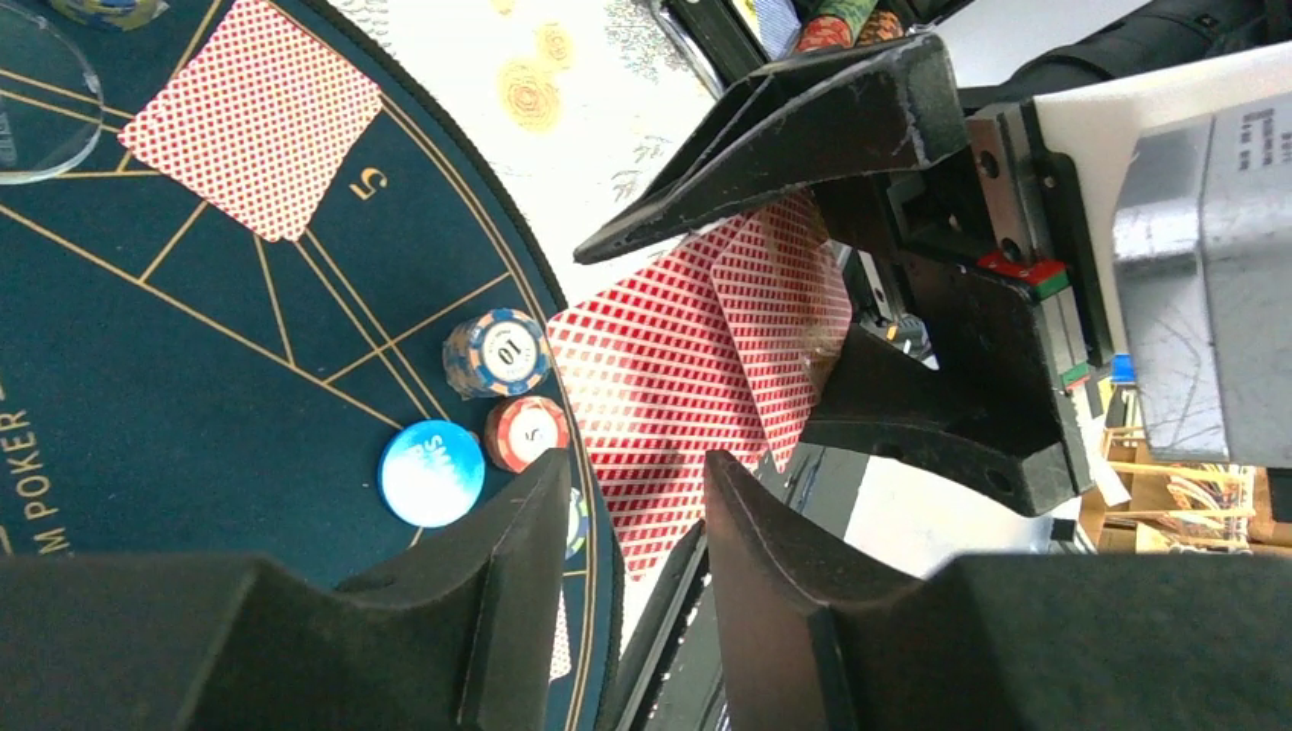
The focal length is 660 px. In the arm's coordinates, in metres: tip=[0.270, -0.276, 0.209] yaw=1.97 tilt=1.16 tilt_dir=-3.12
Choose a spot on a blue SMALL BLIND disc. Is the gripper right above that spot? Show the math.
Blue SMALL BLIND disc: at (433, 460)
Spot straight below the gripper: (639, 454)
Error right in the picture ≈ 0.025 m, after correcting for the viewing angle (in raw pixels, the point is left of the landing spot)
Error up in the picture ≈ 0.000 m
Picture right, in the arm's axes = (cos(yaw), sin(yaw)) = (cos(1.97), sin(1.97)) = (-0.389, 0.921)
Picture up, in the arm's axes = (-sin(yaw), cos(yaw)) = (-0.921, -0.389)
Move = error right · picture right + error up · picture up = 0.025 · (-0.389, 0.921) + 0.000 · (-0.921, -0.389) = (-0.010, 0.023) m
Goal = tip + move = (0.270, -0.276) + (-0.010, 0.023) = (0.260, -0.253) m
Distance to move = √((-0.010)² + 0.023²) = 0.025 m
Lined up (within 0.02 m)? 0.025 ≥ 0.02, so no
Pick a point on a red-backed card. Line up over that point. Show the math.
Red-backed card: at (258, 118)
Spot straight below the gripper: (639, 454)
Error right in the picture ≈ -0.059 m
Error up in the picture ≈ 0.144 m
Picture right, in the arm's axes = (cos(yaw), sin(yaw)) = (cos(1.97), sin(1.97)) = (-0.389, 0.921)
Picture up, in the arm's axes = (-sin(yaw), cos(yaw)) = (-0.921, -0.389)
Move = error right · picture right + error up · picture up = -0.059 · (-0.389, 0.921) + 0.144 · (-0.921, -0.389) = (-0.110, -0.110) m
Goal = tip + move = (0.270, -0.276) + (-0.110, -0.110) = (0.160, -0.386) m
Distance to move = √((-0.110)² + (-0.110)²) = 0.156 m
Lined up to begin with (within 0.02 m)? 0.156 ≥ 0.02, so no
